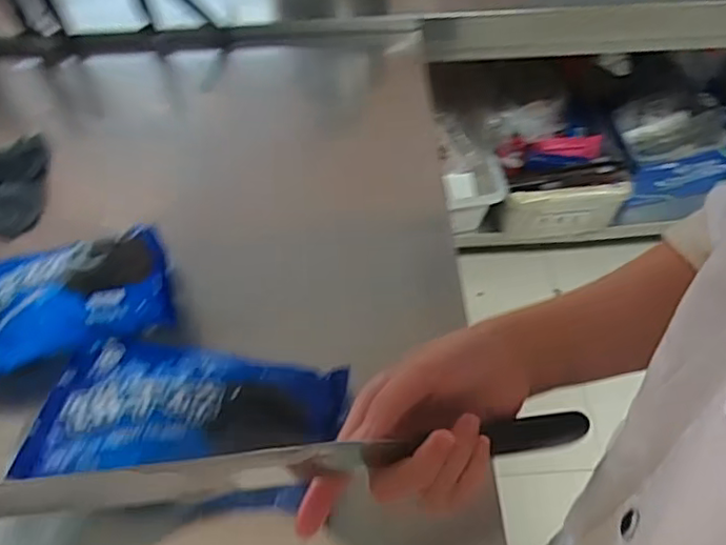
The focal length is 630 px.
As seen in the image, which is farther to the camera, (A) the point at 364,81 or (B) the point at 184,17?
(A) the point at 364,81

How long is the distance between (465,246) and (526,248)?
189 millimetres

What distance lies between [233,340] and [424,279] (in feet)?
1.859

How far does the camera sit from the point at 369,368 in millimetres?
1929

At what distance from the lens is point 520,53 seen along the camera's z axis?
39.49 inches

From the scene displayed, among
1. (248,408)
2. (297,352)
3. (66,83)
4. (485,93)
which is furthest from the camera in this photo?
(297,352)

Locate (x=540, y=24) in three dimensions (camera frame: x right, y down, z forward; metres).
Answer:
(0.273, -0.383, 0.953)

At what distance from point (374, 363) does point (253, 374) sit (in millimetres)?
1357

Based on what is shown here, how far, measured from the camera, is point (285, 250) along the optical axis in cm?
163.1

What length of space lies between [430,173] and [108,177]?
71.3 cm

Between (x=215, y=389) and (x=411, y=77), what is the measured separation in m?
0.820

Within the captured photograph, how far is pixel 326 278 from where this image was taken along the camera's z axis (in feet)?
5.690

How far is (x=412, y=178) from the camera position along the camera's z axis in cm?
150.8

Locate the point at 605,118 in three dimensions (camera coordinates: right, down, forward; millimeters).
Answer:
(575, -366, 1470)

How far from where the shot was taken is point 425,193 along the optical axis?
5.144 feet

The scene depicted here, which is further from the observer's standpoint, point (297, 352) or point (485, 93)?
point (297, 352)

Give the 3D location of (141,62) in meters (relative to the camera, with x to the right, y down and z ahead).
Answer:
(-0.337, -0.321, 0.961)

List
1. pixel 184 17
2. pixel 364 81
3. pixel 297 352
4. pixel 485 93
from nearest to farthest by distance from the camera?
1. pixel 184 17
2. pixel 364 81
3. pixel 485 93
4. pixel 297 352

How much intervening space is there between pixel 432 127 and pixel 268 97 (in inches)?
16.24

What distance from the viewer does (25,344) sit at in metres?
0.583

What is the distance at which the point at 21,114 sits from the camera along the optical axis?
3.517 feet

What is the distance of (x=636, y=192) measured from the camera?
1.419 metres

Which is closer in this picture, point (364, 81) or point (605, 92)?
point (364, 81)
